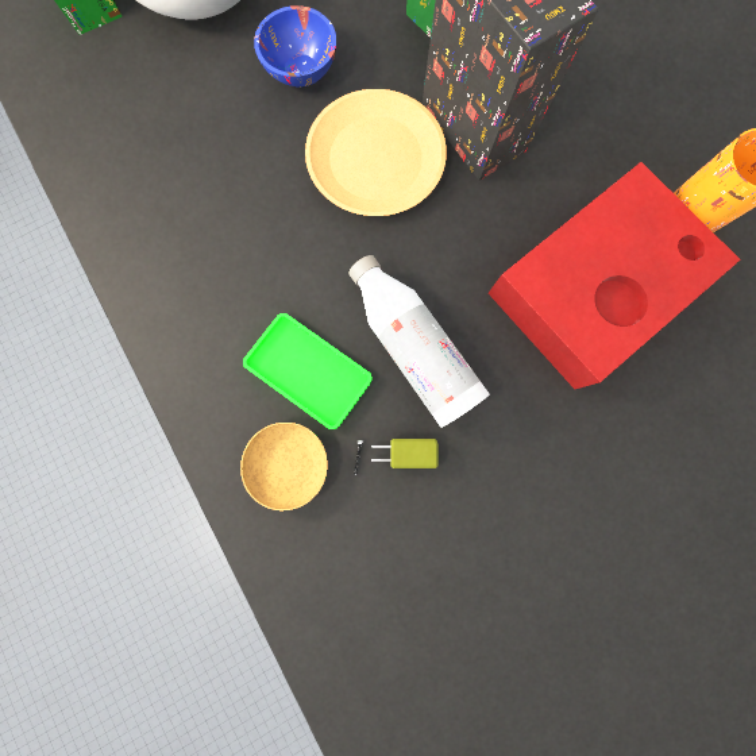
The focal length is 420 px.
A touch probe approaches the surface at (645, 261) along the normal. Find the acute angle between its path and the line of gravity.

roughly 0 deg

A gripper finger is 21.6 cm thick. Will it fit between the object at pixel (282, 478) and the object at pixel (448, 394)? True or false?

false

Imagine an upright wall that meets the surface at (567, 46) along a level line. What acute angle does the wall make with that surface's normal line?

roughly 90 deg

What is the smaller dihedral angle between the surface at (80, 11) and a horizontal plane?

roughly 90 deg

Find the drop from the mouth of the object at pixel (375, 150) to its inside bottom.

roughly 1.1 cm

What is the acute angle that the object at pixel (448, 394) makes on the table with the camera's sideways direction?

roughly 56 deg

